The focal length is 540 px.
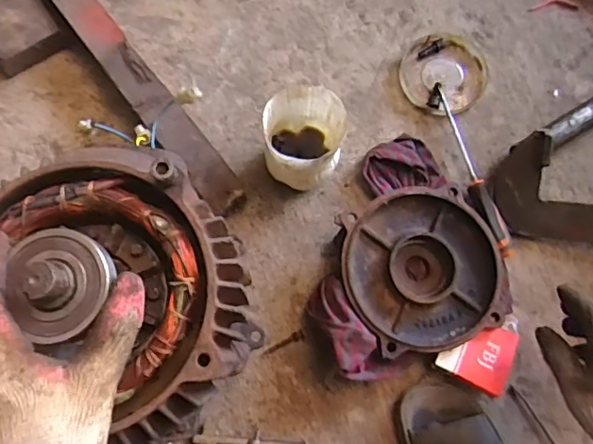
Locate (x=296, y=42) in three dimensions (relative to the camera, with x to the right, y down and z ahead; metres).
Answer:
(0.001, -0.255, 0.755)

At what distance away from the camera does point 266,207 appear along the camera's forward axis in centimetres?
69.5

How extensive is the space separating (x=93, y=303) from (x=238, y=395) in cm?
35.7

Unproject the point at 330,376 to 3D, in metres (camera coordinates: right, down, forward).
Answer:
(0.040, 0.182, 0.642)

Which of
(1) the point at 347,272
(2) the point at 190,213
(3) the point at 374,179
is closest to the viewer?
(2) the point at 190,213

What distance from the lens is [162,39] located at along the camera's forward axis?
2.462 ft

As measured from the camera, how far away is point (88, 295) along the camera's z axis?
12.61 inches

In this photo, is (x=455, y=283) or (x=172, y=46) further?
(x=172, y=46)

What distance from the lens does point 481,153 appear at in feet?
2.366

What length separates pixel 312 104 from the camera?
637mm

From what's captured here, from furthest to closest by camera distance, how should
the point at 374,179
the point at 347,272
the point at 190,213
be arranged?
the point at 374,179 > the point at 347,272 > the point at 190,213

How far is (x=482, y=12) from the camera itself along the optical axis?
77.0cm

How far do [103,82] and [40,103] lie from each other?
0.298 ft

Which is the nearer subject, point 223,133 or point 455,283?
point 455,283

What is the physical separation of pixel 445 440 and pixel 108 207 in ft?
1.451

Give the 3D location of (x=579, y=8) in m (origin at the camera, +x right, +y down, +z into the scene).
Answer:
(0.400, -0.302, 0.772)

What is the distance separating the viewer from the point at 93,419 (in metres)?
0.301

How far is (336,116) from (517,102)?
275mm

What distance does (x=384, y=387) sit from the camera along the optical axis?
64.3cm

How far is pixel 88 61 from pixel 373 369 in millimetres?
552

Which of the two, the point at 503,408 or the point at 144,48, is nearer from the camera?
the point at 503,408

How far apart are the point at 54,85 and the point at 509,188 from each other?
620 millimetres

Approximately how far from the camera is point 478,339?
63.1 cm
